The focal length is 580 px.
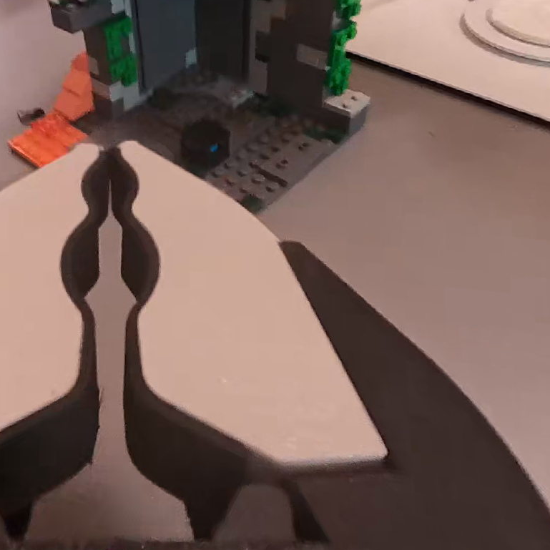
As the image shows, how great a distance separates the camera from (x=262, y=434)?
72mm

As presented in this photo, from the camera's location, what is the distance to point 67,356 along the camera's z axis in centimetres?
7.4

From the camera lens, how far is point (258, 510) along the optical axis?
6.5 cm

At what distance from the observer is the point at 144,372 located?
2.93 inches

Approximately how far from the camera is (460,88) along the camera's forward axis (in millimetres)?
317

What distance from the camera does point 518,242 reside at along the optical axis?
25.7 cm
